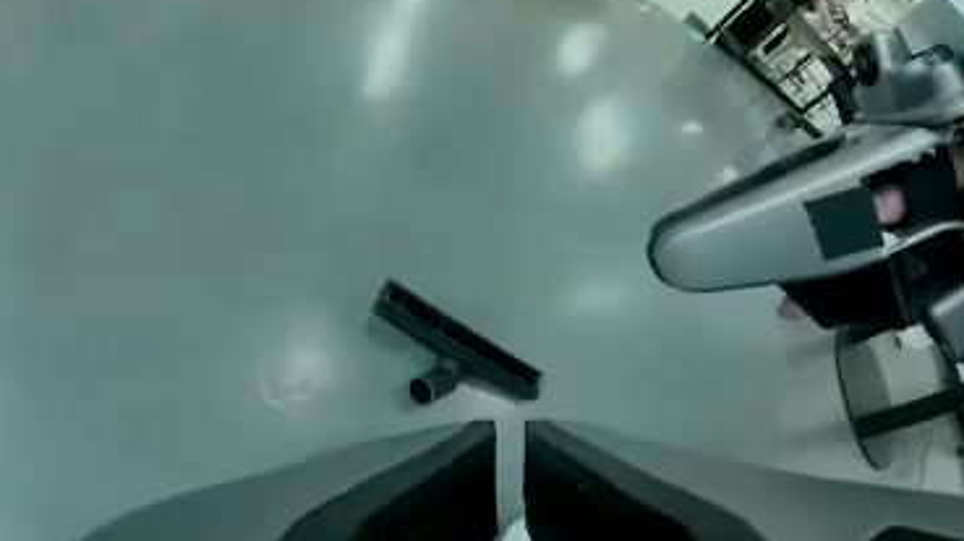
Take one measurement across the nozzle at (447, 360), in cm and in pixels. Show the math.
Actual size ≈ 11.5 cm
Edges: (420, 404), (469, 326)
Size in the image = √((469 - 420)² + (404 - 326)²) = 92 px
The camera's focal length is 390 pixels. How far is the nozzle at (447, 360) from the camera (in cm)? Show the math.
Distance = focal length × actual size / size in the image = 390 × 11.5 / 92 = 48.8 cm
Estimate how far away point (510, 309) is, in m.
0.592
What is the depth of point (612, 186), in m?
0.881
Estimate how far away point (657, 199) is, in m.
0.942
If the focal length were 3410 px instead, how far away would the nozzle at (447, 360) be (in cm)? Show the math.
Distance = focal length × actual size / size in the image = 3410 × 11.5 / 92 = 426.2 cm
